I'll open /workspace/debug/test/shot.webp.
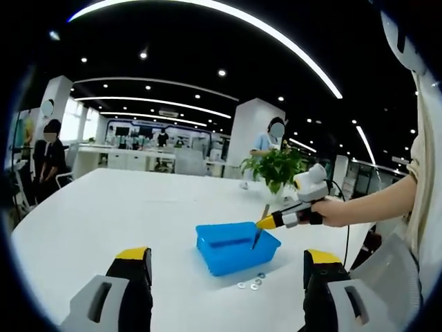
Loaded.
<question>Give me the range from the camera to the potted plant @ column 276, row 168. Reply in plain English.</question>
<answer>Measured from the camera, the potted plant @ column 276, row 168 is 705 mm away.</answer>
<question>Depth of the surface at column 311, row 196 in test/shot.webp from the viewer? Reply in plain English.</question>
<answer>Along the camera's viewing axis, the surface at column 311, row 196 in test/shot.webp is 273 mm out.</answer>
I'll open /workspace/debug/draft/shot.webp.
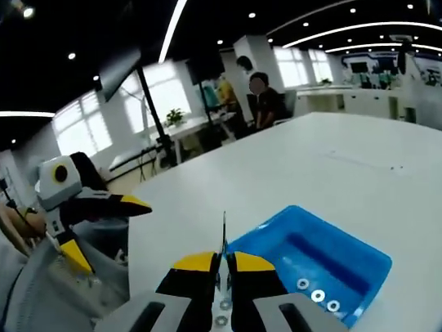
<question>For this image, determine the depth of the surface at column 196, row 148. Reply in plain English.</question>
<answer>The picture puts the surface at column 196, row 148 at a depth of 3007 mm.</answer>
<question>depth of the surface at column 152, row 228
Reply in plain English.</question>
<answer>Measured from the camera, the surface at column 152, row 228 is 360 mm away.</answer>
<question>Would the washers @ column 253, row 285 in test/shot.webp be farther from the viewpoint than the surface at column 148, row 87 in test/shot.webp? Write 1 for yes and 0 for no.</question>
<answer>0</answer>
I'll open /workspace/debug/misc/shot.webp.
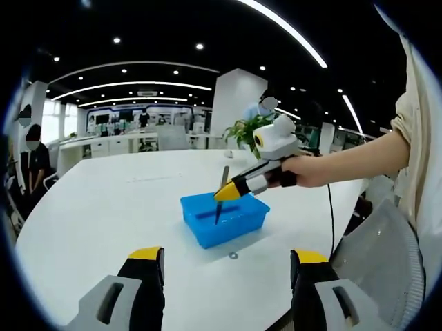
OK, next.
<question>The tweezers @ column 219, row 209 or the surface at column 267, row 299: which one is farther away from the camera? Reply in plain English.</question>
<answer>Depth comparison of the tweezers @ column 219, row 209 and the surface at column 267, row 299: the farther is the tweezers @ column 219, row 209.</answer>
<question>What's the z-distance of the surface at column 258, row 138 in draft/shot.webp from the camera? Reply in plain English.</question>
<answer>The surface at column 258, row 138 in draft/shot.webp lies at roughly 768 mm from the camera.</answer>
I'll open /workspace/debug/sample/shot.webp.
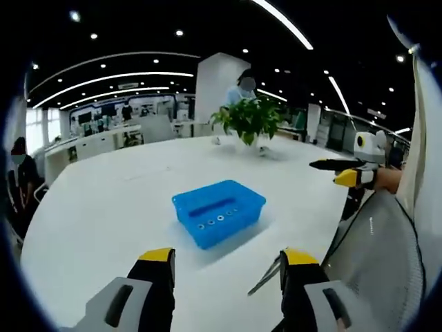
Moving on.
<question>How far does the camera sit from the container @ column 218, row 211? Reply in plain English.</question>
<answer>The camera depth at the container @ column 218, row 211 is 339 mm.</answer>
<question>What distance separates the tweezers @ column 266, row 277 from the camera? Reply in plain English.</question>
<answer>The tweezers @ column 266, row 277 are at a depth of 191 mm.</answer>
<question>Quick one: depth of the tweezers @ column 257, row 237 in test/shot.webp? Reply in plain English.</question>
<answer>The range from the camera to the tweezers @ column 257, row 237 in test/shot.webp is 337 mm.</answer>
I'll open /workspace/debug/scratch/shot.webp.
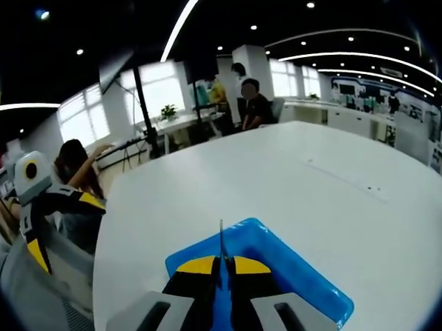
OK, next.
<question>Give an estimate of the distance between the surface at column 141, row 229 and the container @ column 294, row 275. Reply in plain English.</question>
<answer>The vector from the surface at column 141, row 229 to the container @ column 294, row 275 has a length of 280 mm.</answer>
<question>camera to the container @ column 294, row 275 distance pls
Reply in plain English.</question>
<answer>As far as I can tell, the container @ column 294, row 275 is 122 mm from the camera.</answer>
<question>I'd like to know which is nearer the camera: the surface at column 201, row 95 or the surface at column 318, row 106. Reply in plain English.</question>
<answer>Of the surface at column 201, row 95 and the surface at column 318, row 106, the shallower in depth is the surface at column 201, row 95.</answer>
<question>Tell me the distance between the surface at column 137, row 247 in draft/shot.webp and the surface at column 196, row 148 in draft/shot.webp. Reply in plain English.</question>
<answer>The real-world distance between the surface at column 137, row 247 in draft/shot.webp and the surface at column 196, row 148 in draft/shot.webp is approximately 2754 mm.</answer>
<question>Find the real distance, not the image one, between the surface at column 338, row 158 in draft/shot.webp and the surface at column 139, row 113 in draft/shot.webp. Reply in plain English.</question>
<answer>The straight-line distance between the surface at column 338, row 158 in draft/shot.webp and the surface at column 139, row 113 in draft/shot.webp is 4312 mm.</answer>
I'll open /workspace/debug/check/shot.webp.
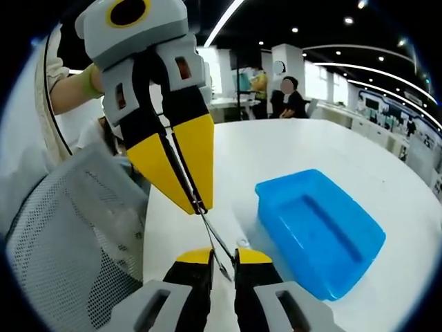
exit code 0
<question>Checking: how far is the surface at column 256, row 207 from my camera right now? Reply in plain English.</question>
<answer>The surface at column 256, row 207 sits 227 mm from the camera.</answer>
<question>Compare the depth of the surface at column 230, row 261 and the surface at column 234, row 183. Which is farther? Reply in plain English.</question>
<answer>Looking at the surface at column 230, row 261 and the surface at column 234, row 183, the one further back is the surface at column 234, row 183.</answer>
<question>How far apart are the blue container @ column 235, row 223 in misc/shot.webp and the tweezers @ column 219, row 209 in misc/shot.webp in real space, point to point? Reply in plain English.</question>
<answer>From the blue container @ column 235, row 223 in misc/shot.webp to the tweezers @ column 219, row 209 in misc/shot.webp it is 43 mm.</answer>
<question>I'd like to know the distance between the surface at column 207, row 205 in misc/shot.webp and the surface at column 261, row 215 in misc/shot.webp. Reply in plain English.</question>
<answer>The distance from the surface at column 207, row 205 in misc/shot.webp to the surface at column 261, row 215 in misc/shot.webp is 130 mm.</answer>
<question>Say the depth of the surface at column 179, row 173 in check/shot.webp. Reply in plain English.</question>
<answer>Relative to the camera, the surface at column 179, row 173 in check/shot.webp sits at a depth of 72 mm.</answer>
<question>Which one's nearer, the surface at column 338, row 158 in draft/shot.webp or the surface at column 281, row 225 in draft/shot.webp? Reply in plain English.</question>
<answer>Of the surface at column 338, row 158 in draft/shot.webp and the surface at column 281, row 225 in draft/shot.webp, the camera is closer to the surface at column 281, row 225 in draft/shot.webp.</answer>
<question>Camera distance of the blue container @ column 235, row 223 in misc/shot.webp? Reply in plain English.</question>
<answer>As far as I can tell, the blue container @ column 235, row 223 in misc/shot.webp is 261 mm from the camera.</answer>
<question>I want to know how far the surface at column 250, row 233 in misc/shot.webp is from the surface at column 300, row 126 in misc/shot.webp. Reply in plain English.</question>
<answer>distance from the surface at column 250, row 233 in misc/shot.webp to the surface at column 300, row 126 in misc/shot.webp is roughly 4902 mm</answer>
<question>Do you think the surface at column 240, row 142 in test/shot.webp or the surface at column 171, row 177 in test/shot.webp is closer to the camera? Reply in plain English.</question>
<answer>When the surface at column 240, row 142 in test/shot.webp and the surface at column 171, row 177 in test/shot.webp are compared by distance to the camera, the closer is the surface at column 171, row 177 in test/shot.webp.</answer>
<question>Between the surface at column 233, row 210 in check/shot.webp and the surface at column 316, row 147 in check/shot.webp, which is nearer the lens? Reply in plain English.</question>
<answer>When the surface at column 316, row 147 in check/shot.webp and the surface at column 233, row 210 in check/shot.webp are compared by distance to the camera, the closer is the surface at column 233, row 210 in check/shot.webp.</answer>
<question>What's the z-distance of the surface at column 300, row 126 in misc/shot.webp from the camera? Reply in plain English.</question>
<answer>Measured from the camera, the surface at column 300, row 126 in misc/shot.webp is 4206 mm away.</answer>
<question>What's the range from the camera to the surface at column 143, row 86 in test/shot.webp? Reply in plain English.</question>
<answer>The camera is separated from the surface at column 143, row 86 in test/shot.webp by 2997 mm.</answer>
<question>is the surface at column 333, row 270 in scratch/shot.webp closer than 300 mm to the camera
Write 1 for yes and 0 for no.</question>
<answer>1</answer>
